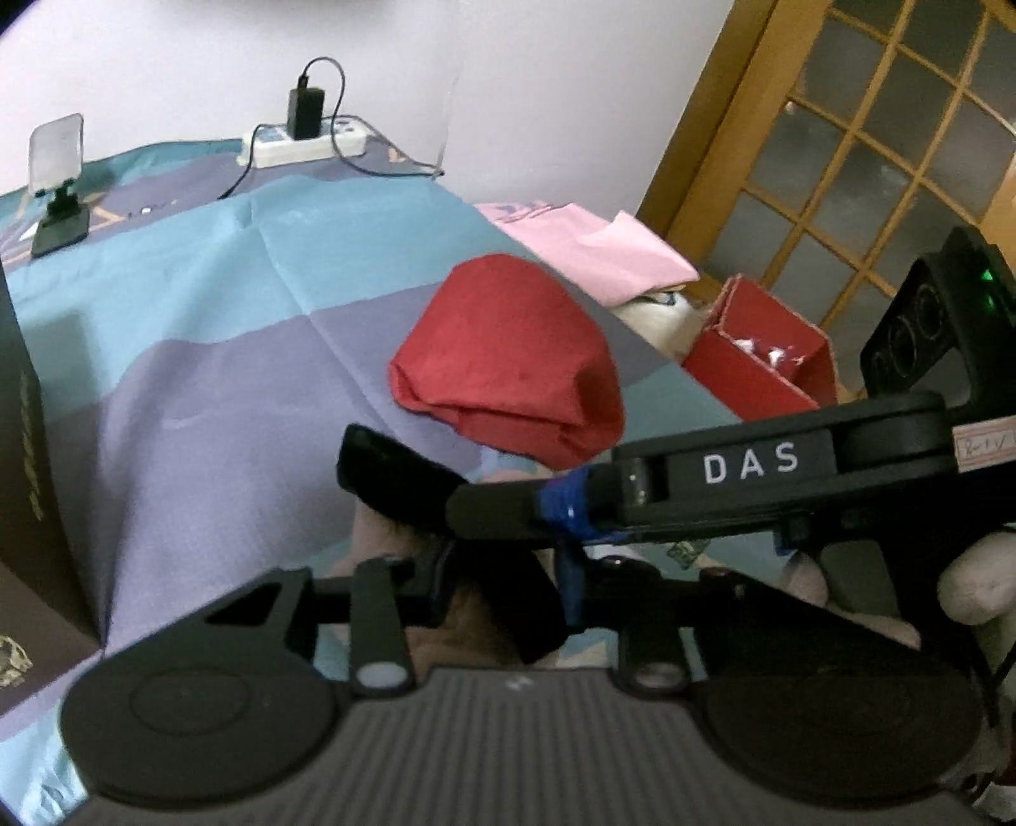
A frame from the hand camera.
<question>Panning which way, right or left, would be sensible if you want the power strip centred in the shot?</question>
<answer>Left</answer>
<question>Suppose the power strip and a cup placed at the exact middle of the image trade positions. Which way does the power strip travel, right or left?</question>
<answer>Right</answer>
